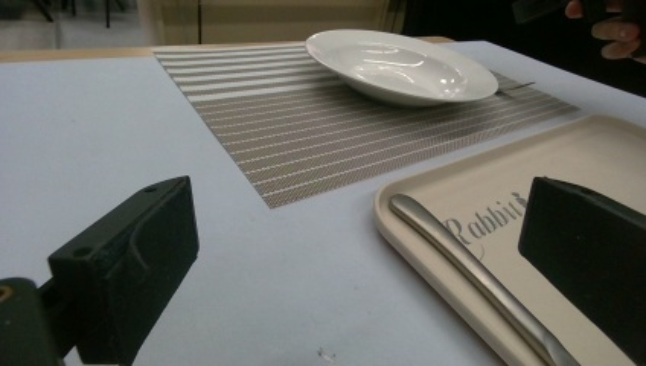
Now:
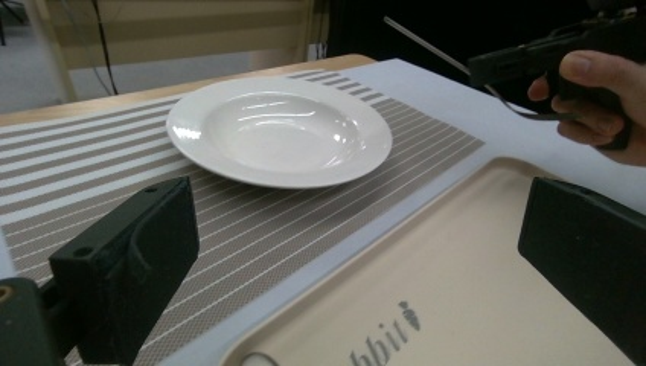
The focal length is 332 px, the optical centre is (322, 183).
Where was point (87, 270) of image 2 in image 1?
on the gripper
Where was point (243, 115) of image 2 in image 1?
[358, 57]
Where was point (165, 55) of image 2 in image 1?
[248, 39]
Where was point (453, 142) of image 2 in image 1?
[548, 104]
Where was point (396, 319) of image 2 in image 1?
[511, 201]
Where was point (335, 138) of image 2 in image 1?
[442, 81]
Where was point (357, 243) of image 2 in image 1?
[468, 153]
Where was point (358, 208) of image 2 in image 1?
[466, 133]
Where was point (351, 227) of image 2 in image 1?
[461, 144]
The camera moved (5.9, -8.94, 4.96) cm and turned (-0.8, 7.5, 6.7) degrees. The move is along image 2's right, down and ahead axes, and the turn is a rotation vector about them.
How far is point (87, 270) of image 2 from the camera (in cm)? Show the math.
In image 1: it moves with the camera, so can't triangulate
Estimated depth ≈ 5.4 cm
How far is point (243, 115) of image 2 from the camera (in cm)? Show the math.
In image 1: (358, 57)
Lens distortion: small
Corrected for the turn = (358, 57) rotated by (0.8, -7.5, -6.7) degrees = (299, 51)
Parallax in y = 51 - 115 = -64 px
Pixels from centre = 51 - 183 = -132 px
Depth = (focal length · move down - pixels from centre · move ahead) / parallax = (332 · (-8.94) - (-132) · 4.96) / (-64) = (-2968.08 - (-654.72)) / (-64) = -2313.36 / (-64) = 36.1 cm
